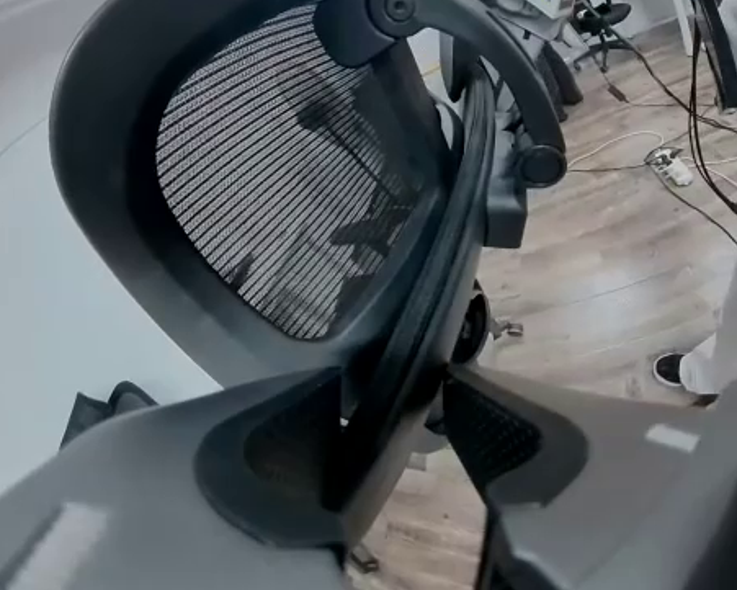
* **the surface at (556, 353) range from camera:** 737 mm
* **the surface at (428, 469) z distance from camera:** 918 mm
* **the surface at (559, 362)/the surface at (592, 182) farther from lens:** the surface at (592, 182)
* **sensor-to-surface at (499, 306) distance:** 987 mm
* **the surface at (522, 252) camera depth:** 1002 mm
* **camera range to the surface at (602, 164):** 822 mm
